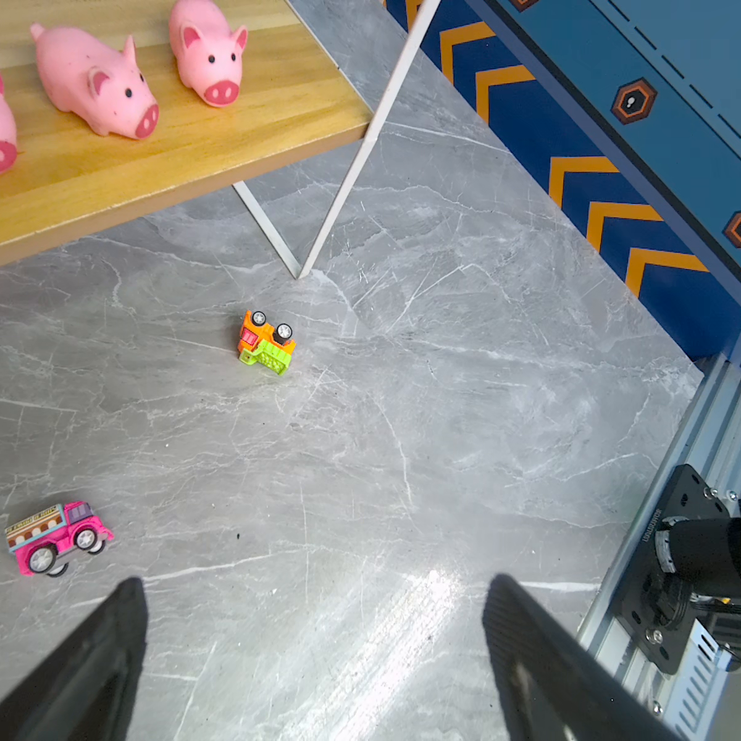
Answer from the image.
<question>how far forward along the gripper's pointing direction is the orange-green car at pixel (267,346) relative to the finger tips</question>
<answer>Approx. 0.236 m.</answer>
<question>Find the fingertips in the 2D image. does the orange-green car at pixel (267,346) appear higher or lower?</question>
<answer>In the 2D image, the orange-green car at pixel (267,346) appears higher than the fingertips.</answer>
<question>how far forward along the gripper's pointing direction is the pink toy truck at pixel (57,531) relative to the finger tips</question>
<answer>Approx. 0.116 m.</answer>
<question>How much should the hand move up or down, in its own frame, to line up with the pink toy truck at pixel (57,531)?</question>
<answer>Shift 0.103 m down.</answer>
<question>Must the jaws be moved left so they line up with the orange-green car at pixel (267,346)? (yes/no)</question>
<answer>yes</answer>
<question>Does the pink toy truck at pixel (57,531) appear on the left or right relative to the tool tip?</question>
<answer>Should be left.</answer>
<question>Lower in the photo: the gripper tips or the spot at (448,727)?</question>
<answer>In the photo, the spot at (448,727) appears lower than the gripper tips.</answer>
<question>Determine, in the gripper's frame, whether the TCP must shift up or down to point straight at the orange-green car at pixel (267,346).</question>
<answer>You'd move down.</answer>
